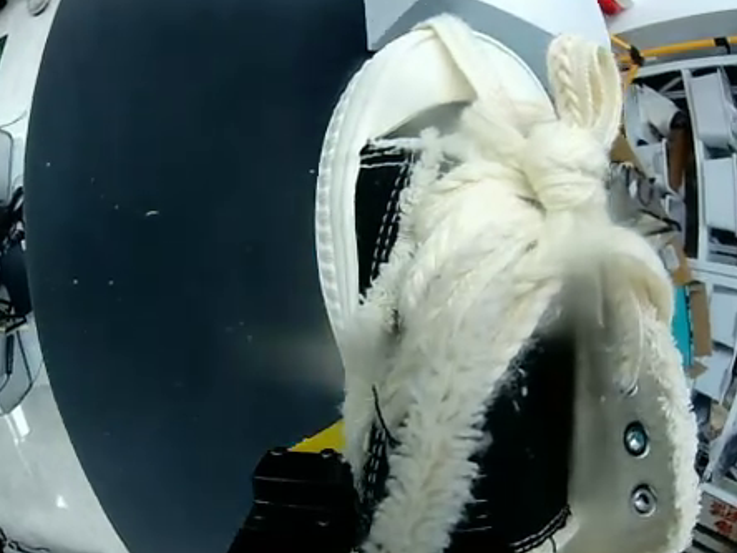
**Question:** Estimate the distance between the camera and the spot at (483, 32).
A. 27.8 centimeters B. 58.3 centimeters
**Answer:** A. 27.8 centimeters

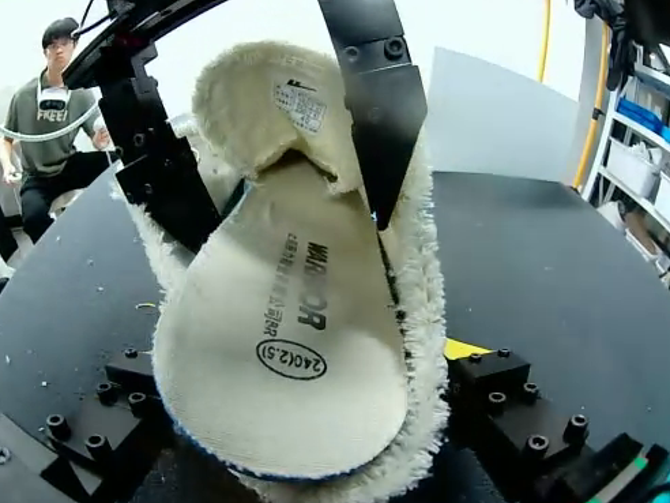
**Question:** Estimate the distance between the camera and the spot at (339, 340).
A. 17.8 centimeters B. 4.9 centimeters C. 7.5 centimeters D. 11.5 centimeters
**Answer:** C. 7.5 centimeters

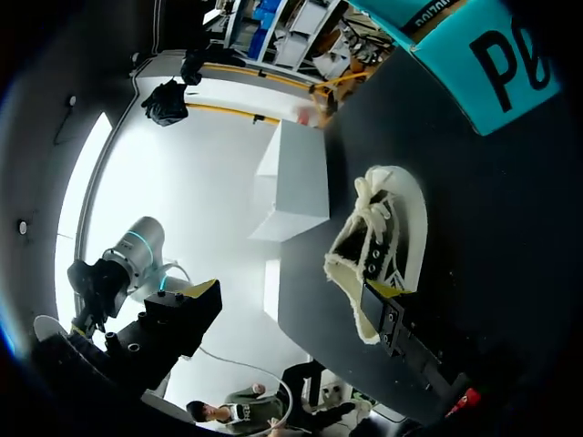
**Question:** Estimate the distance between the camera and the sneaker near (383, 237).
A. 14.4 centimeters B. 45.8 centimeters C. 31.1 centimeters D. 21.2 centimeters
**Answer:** D. 21.2 centimeters

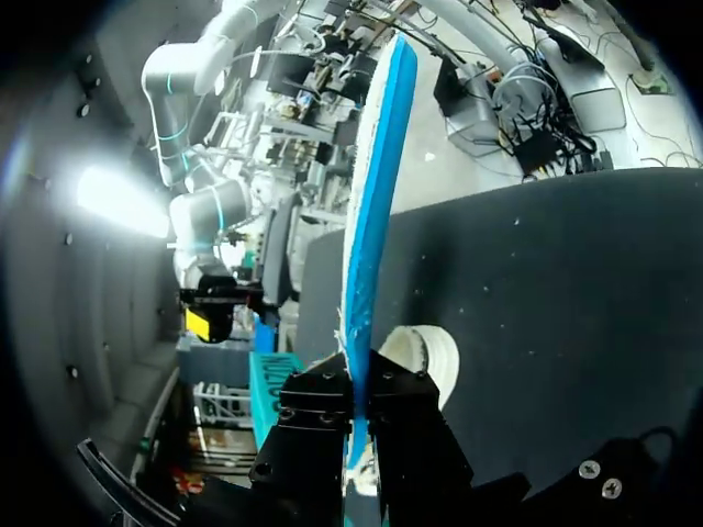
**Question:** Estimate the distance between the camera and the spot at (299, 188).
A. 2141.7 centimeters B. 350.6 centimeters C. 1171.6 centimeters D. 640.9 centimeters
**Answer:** B. 350.6 centimeters

